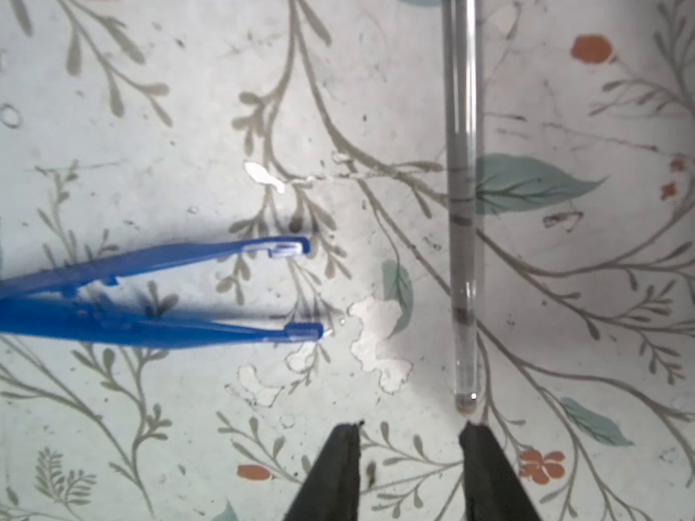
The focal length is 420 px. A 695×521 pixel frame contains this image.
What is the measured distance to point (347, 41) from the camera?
83 mm

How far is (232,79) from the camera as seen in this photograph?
9.1 cm

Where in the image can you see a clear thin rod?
[459, 138]

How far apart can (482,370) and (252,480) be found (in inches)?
3.33

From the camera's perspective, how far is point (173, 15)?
87 mm

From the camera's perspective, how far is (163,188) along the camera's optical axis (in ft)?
0.347

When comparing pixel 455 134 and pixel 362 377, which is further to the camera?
pixel 362 377

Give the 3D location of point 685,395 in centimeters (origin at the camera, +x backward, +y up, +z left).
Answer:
(-11.0, -3.7, -9.7)

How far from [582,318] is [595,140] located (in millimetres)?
45

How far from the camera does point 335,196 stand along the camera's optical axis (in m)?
0.100

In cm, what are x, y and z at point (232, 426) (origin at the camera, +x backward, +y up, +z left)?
(-14.0, -4.6, 3.3)

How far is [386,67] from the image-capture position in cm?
8.4

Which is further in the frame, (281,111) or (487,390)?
(487,390)

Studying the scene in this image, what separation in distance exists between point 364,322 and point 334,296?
1.1 centimetres

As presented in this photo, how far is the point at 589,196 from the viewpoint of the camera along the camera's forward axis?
0.089 metres

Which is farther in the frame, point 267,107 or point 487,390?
point 487,390

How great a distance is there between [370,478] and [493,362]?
58 mm

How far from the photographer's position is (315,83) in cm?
8.8
